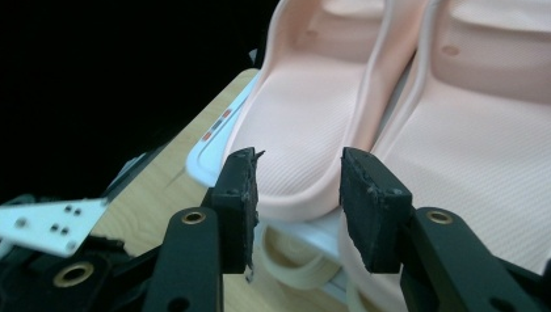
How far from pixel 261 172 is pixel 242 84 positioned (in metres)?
0.427

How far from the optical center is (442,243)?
6.2cm

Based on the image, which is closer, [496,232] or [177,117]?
[496,232]

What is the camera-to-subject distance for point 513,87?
16.6cm

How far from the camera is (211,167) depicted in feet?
0.704

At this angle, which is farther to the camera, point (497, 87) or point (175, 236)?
point (497, 87)

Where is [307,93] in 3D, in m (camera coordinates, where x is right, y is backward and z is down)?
(0.023, -0.204, -0.045)

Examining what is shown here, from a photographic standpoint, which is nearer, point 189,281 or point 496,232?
point 189,281

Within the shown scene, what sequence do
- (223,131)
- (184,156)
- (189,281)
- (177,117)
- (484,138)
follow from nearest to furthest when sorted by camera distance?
1. (189,281)
2. (484,138)
3. (223,131)
4. (184,156)
5. (177,117)

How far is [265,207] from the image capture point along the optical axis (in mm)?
157

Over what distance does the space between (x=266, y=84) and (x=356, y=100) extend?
68 mm

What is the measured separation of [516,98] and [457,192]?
0.073 metres

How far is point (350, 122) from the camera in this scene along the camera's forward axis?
0.176 meters

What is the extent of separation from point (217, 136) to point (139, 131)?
1.203 m

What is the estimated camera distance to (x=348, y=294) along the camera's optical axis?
0.242 meters

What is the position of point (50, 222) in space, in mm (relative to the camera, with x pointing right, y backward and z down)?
(-174, -217, 51)

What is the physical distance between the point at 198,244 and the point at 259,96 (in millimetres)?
163

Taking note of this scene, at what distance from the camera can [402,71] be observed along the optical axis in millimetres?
201

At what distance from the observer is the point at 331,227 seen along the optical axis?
0.160m

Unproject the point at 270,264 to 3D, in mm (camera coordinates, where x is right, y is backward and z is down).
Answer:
(-4, -270, 103)

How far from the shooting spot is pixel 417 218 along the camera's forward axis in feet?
0.234

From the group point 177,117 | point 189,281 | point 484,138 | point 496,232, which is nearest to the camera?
point 189,281
